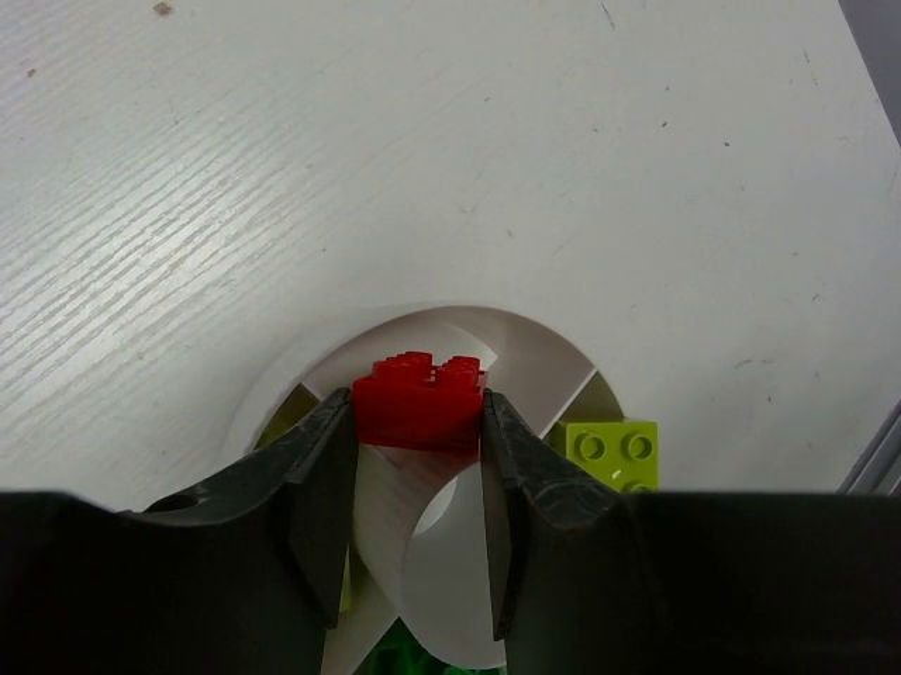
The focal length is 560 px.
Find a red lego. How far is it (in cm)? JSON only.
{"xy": [414, 404], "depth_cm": 13.7}
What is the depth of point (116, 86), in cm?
21.5
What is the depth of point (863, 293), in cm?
41.2
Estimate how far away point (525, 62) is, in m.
0.288
